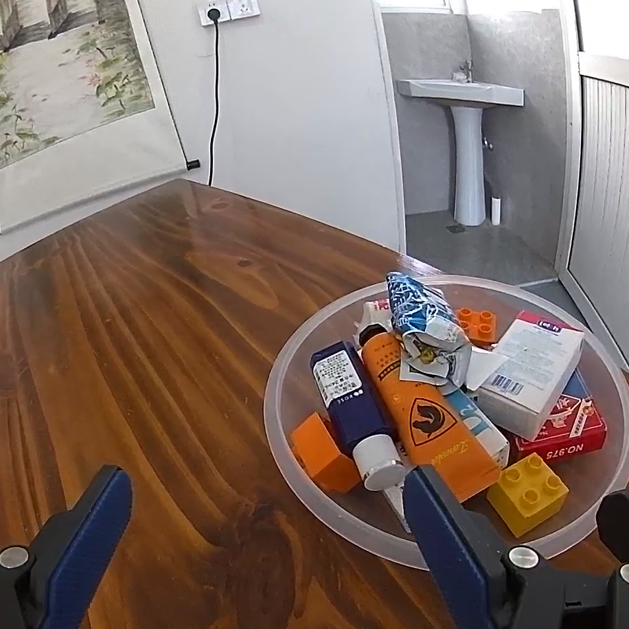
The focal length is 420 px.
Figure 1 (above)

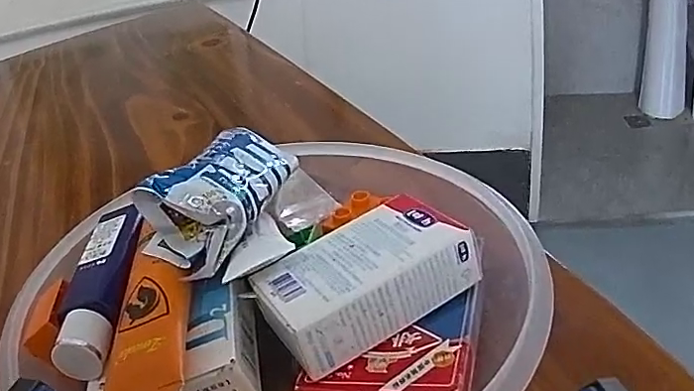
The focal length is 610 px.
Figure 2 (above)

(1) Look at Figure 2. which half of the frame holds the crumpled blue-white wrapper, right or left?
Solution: Left
